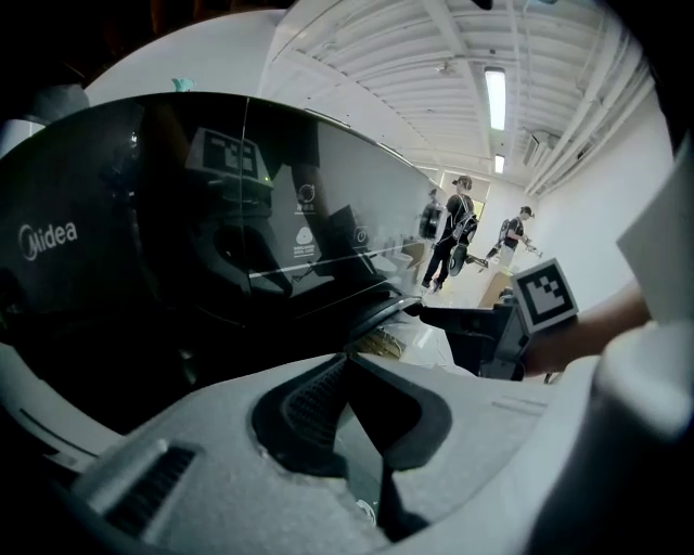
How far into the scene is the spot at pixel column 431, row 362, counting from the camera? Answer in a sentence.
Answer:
The z-distance from the camera to the spot at pixel column 431, row 362 is 1.21 m.
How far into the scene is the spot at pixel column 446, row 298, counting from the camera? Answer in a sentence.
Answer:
The z-distance from the camera to the spot at pixel column 446, row 298 is 2.29 m.
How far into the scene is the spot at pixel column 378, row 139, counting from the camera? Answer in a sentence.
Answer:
The z-distance from the camera to the spot at pixel column 378, row 139 is 3.95 m.
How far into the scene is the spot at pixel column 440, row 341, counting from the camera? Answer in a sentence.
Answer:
The z-distance from the camera to the spot at pixel column 440, row 341 is 1.45 m.
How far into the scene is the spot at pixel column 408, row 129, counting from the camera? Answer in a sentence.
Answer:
The z-distance from the camera to the spot at pixel column 408, row 129 is 2.95 m.
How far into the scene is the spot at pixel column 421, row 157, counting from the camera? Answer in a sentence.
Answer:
The z-distance from the camera to the spot at pixel column 421, row 157 is 4.49 m.
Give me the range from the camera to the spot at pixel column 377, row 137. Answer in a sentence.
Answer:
Looking through the camera, the spot at pixel column 377, row 137 is about 3.82 m away.
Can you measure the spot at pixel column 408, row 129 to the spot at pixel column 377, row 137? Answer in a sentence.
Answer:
Between the spot at pixel column 408, row 129 and the spot at pixel column 377, row 137, the distance is 1.16 m.
